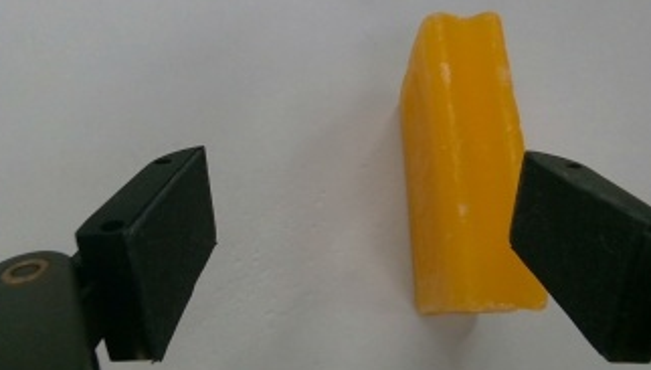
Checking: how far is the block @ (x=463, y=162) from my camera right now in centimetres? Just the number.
14.3

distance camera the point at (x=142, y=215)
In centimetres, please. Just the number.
7.5

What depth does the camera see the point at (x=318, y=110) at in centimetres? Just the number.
22.2

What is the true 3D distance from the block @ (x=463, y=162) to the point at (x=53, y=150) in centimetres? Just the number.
19.0

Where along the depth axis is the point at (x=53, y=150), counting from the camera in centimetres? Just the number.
21.3

